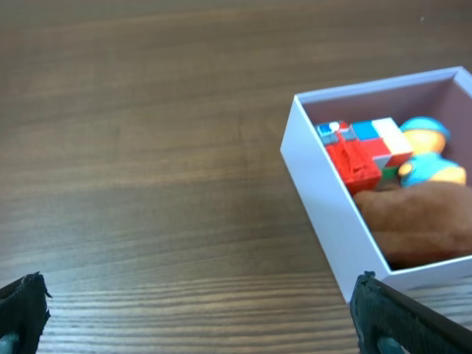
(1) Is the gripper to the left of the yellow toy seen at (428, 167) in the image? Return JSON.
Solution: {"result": true}
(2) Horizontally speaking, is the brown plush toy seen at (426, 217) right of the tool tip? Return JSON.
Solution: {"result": true}
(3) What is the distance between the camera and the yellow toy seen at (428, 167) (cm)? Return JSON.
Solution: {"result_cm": 33.2}
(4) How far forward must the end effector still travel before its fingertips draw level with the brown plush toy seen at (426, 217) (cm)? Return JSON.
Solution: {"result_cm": 14.7}
